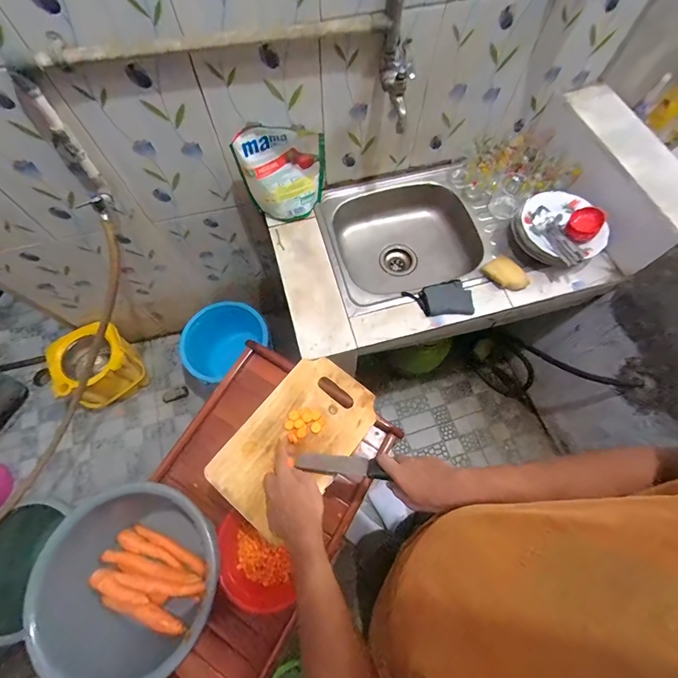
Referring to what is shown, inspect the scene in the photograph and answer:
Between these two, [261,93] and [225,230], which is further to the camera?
[225,230]

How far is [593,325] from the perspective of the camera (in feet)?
3.345

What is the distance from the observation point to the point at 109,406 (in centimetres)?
139.4

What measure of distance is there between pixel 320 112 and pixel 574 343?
0.966 metres

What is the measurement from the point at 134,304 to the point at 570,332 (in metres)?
1.450

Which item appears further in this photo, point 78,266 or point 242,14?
point 78,266

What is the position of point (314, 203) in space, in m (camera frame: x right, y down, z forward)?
(-0.065, -0.364, 0.956)

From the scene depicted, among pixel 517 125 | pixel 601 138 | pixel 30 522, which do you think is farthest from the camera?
pixel 30 522

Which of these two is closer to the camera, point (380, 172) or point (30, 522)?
point (380, 172)

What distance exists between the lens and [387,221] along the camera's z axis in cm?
108.4

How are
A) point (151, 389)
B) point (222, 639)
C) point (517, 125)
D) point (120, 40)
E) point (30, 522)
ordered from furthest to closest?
point (151, 389), point (30, 522), point (517, 125), point (222, 639), point (120, 40)

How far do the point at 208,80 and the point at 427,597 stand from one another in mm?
890

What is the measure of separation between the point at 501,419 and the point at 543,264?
77.9cm

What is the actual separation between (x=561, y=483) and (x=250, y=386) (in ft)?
2.133

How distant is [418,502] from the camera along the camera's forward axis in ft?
1.616

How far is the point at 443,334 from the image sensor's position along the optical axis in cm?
87.2

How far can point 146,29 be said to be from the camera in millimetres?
584

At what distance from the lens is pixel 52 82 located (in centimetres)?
62.3

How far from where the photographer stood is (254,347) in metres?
0.881

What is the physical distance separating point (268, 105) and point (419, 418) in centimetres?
116.5

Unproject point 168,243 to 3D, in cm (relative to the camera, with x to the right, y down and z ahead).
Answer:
(-50.6, -28.5, 105.8)

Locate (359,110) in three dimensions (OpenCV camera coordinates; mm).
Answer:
(48, -539, 836)

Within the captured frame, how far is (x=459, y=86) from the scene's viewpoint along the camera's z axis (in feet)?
2.749
